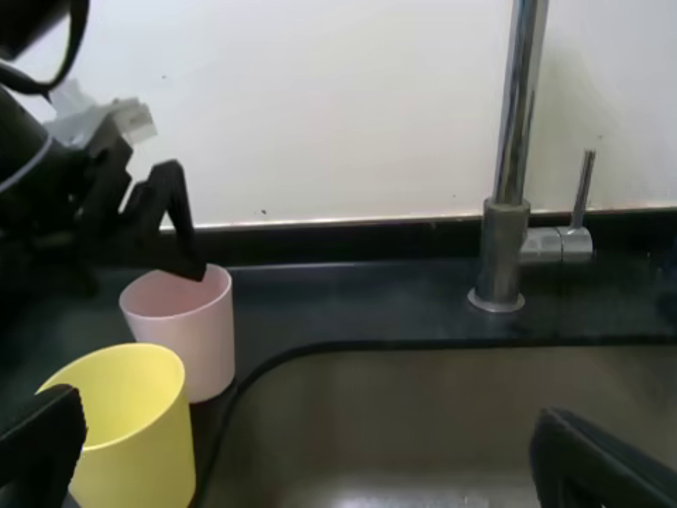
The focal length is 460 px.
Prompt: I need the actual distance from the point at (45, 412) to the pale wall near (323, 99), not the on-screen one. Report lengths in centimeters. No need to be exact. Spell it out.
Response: Forty-two centimetres.

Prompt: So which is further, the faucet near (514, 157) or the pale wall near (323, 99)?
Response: The pale wall.

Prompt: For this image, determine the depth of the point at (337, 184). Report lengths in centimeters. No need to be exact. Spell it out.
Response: Forty-nine centimetres.

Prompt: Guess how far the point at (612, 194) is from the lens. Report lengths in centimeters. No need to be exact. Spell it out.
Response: Fifty-one centimetres.

